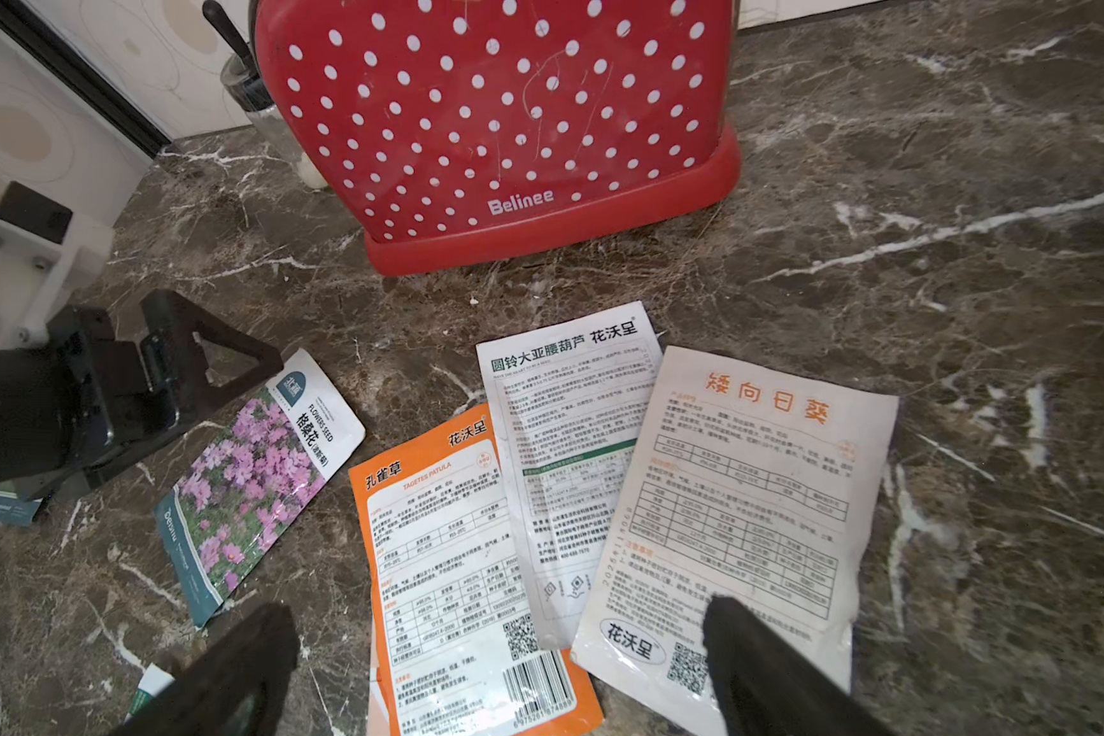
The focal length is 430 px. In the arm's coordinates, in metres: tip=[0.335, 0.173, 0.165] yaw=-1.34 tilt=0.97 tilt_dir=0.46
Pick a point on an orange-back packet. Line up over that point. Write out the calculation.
Orange-back packet: pixel (458, 582)
Where the gripper would land: (589, 617)
Offset right in the image: about -0.072 m
Offset up in the image: about 0.016 m
Image right, in the arm's axes = (cos(yaw), sin(yaw)) = (cos(-1.34), sin(-1.34)) = (0.229, -0.973)
Image up, in the arm's axes = (-sin(yaw), cos(yaw)) = (0.973, 0.229)
Move = offset right * image right + offset up * image up = -0.072 * (0.229, -0.973) + 0.016 * (0.973, 0.229) = (-0.001, 0.074) m
Goal = tip + move = (0.335, 0.173) + (-0.001, 0.074) = (0.334, 0.247) m
Length of the move = sqrt((-0.001)^2 + 0.074^2) = 0.074 m
Already lined up (within 0.02 m)? 0.074 >= 0.02, so no
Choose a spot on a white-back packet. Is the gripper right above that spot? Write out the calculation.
White-back packet: pixel (570, 450)
Where the gripper would land: (589, 617)
Offset right in the image: about -0.004 m
Offset up in the image: about 0.082 m
Image right, in the arm's axes = (cos(yaw), sin(yaw)) = (cos(-1.34), sin(-1.34)) = (0.229, -0.973)
Image up, in the arm's axes = (-sin(yaw), cos(yaw)) = (0.973, 0.229)
Move = offset right * image right + offset up * image up = -0.004 * (0.229, -0.973) + 0.082 * (0.973, 0.229) = (0.079, 0.023) m
Goal = tip + move = (0.335, 0.173) + (0.079, 0.023) = (0.414, 0.196) m
Length of the move = sqrt(0.079^2 + 0.023^2) = 0.082 m
Lined up (within 0.02 m)? 0.082 >= 0.02, so no
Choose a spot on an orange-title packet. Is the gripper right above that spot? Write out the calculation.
Orange-title packet: pixel (748, 516)
Where the gripper would land: (589, 617)
Offset right in the image: about 0.081 m
Offset up in the image: about 0.043 m
Image right, in the arm's axes = (cos(yaw), sin(yaw)) = (cos(-1.34), sin(-1.34)) = (0.229, -0.973)
Image up, in the arm's axes = (-sin(yaw), cos(yaw)) = (0.973, 0.229)
Move = offset right * image right + offset up * image up = 0.081 * (0.229, -0.973) + 0.043 * (0.973, 0.229) = (0.060, -0.069) m
Goal = tip + move = (0.335, 0.173) + (0.060, -0.069) = (0.395, 0.104) m
Length of the move = sqrt(0.060^2 + (-0.069)^2) = 0.091 m
Lined up (within 0.02 m)? 0.091 >= 0.02, so no
